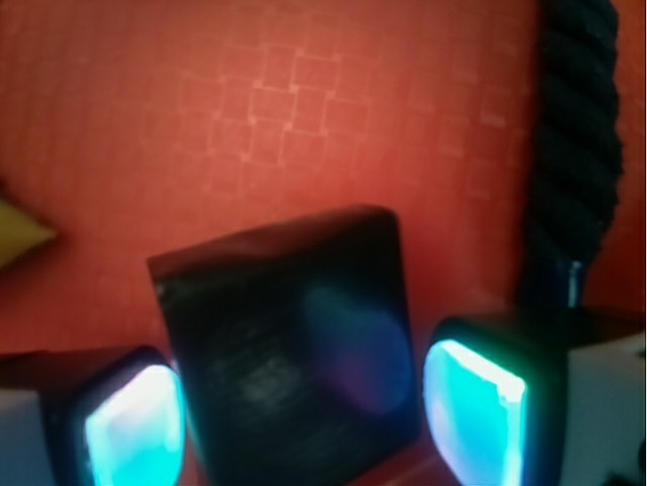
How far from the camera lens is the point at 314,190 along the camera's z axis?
2.94 inches

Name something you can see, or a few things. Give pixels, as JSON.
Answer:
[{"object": "dark blue twisted rope", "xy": [576, 152]}]

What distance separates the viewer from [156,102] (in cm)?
7.5

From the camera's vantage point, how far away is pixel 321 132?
0.073m

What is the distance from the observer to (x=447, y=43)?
0.230 ft

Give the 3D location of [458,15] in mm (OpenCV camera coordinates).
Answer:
(33, -51, 69)

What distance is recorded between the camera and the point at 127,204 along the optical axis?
0.077m

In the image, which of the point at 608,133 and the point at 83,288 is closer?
the point at 608,133

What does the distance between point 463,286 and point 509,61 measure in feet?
0.168

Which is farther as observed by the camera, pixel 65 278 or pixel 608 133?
pixel 65 278

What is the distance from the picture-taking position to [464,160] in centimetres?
7.2

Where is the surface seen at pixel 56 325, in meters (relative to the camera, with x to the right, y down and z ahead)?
(-0.064, 0.020, 0.081)

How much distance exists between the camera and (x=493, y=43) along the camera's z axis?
0.228ft

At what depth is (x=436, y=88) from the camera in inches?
2.81

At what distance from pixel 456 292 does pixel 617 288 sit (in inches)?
1.57

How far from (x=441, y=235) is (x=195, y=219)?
56mm

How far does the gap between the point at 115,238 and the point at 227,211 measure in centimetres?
2.8
